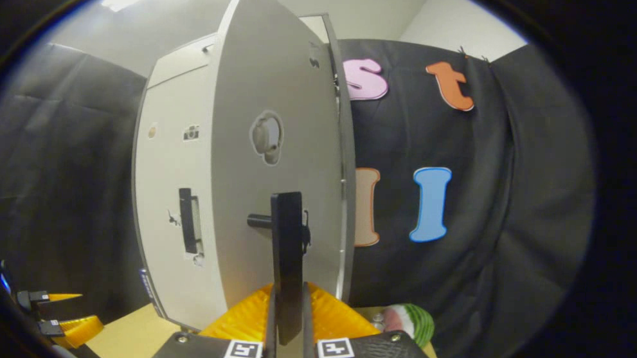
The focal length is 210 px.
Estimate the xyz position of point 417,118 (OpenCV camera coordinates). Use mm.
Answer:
(384, -267, 697)

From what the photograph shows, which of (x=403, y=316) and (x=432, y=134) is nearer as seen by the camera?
(x=403, y=316)

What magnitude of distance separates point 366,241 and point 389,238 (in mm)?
95

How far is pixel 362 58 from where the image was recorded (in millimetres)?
722

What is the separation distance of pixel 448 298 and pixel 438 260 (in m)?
0.32

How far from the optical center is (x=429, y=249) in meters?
0.72

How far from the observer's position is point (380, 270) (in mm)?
760

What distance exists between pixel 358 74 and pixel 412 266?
2.987ft

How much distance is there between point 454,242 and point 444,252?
0.07 meters

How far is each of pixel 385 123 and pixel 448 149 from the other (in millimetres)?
276

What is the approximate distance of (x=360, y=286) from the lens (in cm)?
77.9

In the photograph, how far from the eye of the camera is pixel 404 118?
0.70 m

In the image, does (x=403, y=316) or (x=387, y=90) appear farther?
(x=387, y=90)

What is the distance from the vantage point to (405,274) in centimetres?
74.5

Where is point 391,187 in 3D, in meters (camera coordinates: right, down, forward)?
(0.273, 0.030, 0.729)

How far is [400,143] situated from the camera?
2.338 feet

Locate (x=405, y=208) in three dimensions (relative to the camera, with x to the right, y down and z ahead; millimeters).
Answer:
(333, 118, 726)

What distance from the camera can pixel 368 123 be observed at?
0.72m

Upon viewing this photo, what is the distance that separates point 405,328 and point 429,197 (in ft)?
1.73

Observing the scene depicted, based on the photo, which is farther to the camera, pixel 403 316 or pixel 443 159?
pixel 443 159

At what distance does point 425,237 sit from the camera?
0.72m
